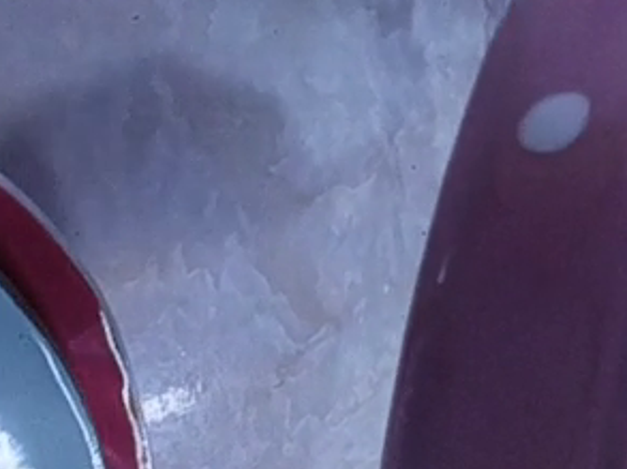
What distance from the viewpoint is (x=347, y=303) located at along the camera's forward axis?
34.9 cm

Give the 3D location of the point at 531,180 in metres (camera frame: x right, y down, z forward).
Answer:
(0.019, -0.004, 0.063)

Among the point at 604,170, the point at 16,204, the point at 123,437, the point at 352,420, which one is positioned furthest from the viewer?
the point at 352,420

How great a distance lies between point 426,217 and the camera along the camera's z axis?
15.52 inches

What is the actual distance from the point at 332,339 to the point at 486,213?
282mm

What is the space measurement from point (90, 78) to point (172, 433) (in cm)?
13.1

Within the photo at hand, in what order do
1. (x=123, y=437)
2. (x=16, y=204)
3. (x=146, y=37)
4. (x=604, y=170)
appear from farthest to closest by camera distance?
(x=146, y=37) → (x=123, y=437) → (x=16, y=204) → (x=604, y=170)

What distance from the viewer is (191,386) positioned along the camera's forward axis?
281mm

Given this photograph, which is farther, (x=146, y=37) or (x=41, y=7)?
(x=146, y=37)

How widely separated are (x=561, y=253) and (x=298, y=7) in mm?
265

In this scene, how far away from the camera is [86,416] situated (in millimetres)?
195

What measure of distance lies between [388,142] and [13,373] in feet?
0.744

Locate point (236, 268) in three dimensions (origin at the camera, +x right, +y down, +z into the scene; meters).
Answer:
(-0.030, 0.013, 0.294)

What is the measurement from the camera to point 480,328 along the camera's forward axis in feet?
0.206

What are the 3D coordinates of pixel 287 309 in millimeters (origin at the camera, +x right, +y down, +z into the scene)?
(-11, 31, 319)

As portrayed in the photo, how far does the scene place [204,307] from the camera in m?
0.283

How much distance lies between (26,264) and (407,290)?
23.5 centimetres

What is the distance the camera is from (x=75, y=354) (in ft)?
0.658

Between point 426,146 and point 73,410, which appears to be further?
point 426,146

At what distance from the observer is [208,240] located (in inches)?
11.10

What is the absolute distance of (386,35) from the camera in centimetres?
35.2

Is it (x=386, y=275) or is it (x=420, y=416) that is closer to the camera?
(x=420, y=416)

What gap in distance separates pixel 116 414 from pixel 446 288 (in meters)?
0.166
